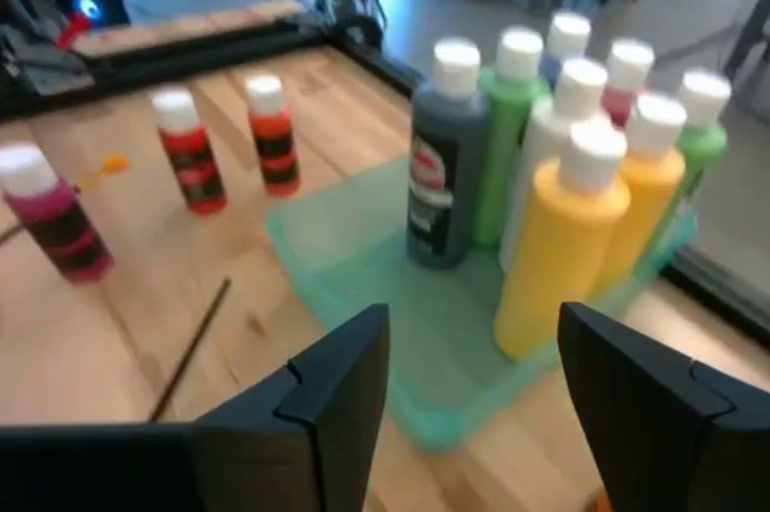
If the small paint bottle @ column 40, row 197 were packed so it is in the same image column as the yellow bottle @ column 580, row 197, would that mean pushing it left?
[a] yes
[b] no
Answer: b
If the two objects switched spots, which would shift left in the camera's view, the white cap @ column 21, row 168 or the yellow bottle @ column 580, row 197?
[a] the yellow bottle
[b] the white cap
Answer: a
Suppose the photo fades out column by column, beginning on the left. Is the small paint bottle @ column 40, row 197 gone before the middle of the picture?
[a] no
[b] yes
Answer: b
